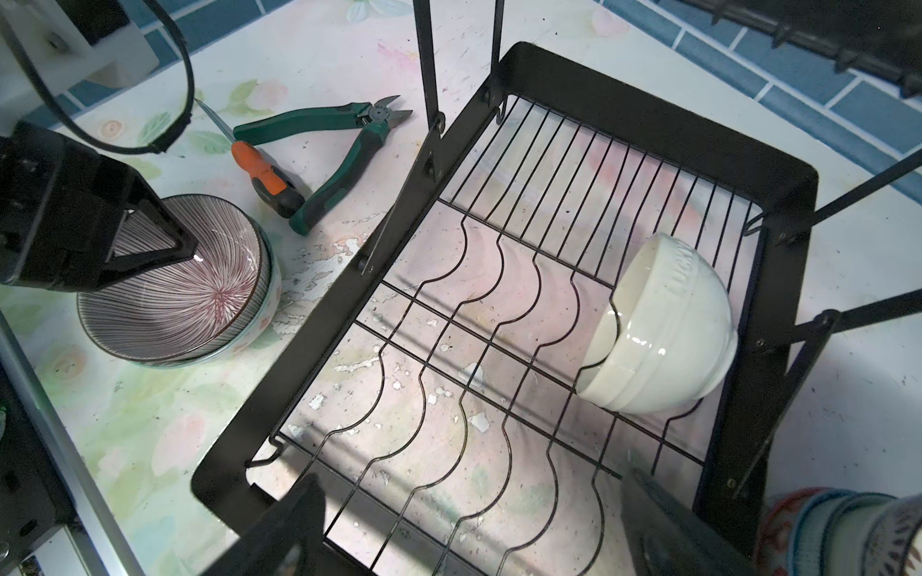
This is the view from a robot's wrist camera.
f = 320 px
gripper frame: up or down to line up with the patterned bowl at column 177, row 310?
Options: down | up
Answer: down
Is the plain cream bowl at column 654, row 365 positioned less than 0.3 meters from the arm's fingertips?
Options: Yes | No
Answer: Yes
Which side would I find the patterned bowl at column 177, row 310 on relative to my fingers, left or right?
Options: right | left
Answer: left
